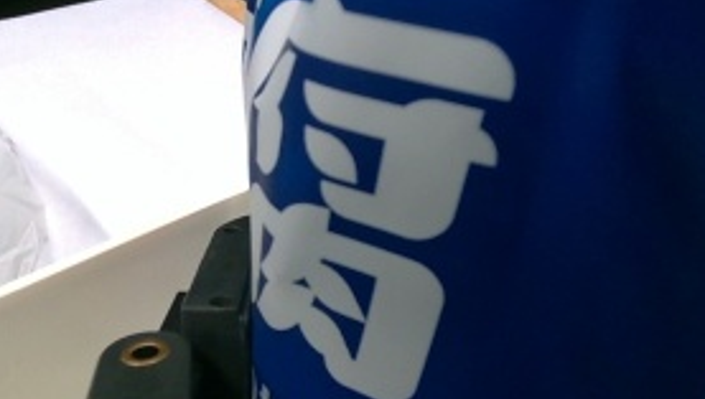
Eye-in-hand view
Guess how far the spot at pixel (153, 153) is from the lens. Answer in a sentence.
The distance between the lens and the spot at pixel (153, 153) is 350mm.
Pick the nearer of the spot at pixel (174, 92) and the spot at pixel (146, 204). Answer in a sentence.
Between the spot at pixel (146, 204) and the spot at pixel (174, 92), the nearer to the camera turns out to be the spot at pixel (146, 204).
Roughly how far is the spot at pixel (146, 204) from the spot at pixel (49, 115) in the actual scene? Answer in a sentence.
Going straight from the spot at pixel (146, 204) to the spot at pixel (49, 115) covers 124mm.
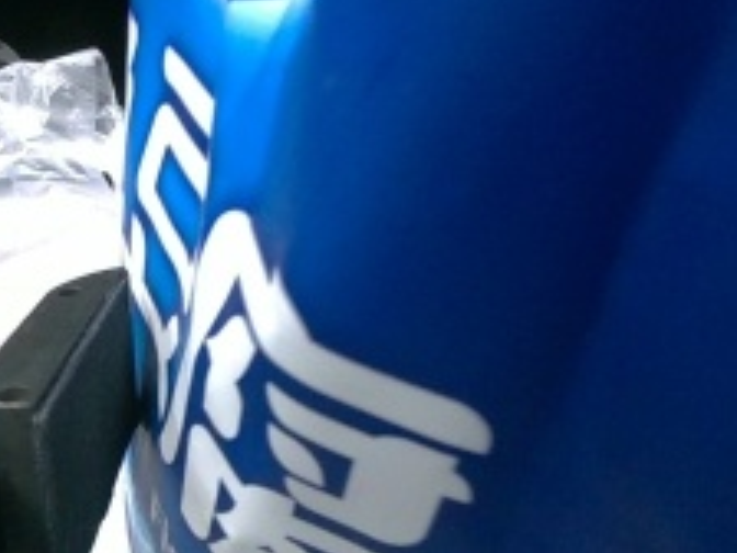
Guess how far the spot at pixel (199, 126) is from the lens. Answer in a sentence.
The distance between the lens and the spot at pixel (199, 126) is 70mm.
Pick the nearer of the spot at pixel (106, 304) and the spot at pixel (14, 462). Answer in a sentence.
Between the spot at pixel (14, 462) and the spot at pixel (106, 304), the nearer to the camera turns out to be the spot at pixel (14, 462).
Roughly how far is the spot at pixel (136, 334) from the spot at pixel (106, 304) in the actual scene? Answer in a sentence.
Going straight from the spot at pixel (136, 334) to the spot at pixel (106, 304) covers 6mm.
